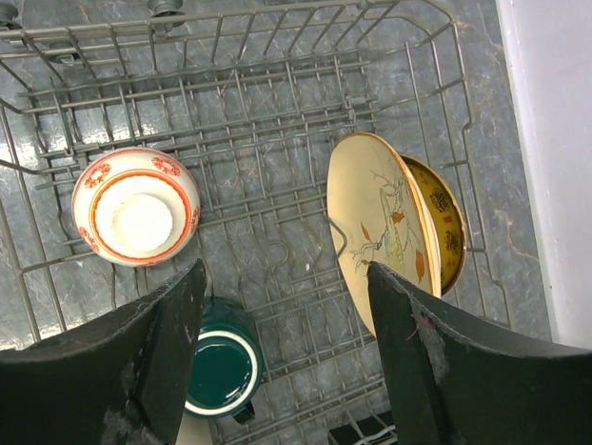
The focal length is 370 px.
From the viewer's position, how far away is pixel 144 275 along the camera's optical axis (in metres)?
0.372

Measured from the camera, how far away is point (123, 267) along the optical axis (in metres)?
0.367

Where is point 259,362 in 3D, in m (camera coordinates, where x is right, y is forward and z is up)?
(-0.031, 0.312, -0.118)

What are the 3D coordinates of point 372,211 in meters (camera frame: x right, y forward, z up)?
(0.072, 0.352, 0.011)

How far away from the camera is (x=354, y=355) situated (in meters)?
0.445

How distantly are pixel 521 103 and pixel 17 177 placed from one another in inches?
24.23

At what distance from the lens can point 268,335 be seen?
41.3 cm

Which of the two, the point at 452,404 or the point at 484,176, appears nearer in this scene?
the point at 452,404

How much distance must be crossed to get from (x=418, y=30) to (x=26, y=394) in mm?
543

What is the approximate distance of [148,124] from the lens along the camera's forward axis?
37.5cm

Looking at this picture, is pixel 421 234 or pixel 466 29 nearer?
pixel 421 234

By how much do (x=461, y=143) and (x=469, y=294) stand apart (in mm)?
203

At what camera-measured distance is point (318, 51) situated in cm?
43.4

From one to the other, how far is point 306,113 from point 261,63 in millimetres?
75

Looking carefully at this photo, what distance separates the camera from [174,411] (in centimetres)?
10.9

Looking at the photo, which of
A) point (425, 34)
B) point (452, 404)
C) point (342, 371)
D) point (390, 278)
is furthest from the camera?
point (425, 34)

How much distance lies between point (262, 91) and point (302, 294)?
0.755ft

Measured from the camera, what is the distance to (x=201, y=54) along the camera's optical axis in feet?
1.289

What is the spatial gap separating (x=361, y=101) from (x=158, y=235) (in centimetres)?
27.5

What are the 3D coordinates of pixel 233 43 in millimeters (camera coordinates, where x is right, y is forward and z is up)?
(-68, 404, 196)

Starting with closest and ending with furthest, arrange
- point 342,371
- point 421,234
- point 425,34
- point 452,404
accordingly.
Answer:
point 452,404 → point 421,234 → point 342,371 → point 425,34

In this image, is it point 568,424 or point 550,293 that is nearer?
point 568,424

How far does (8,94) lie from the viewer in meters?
0.338
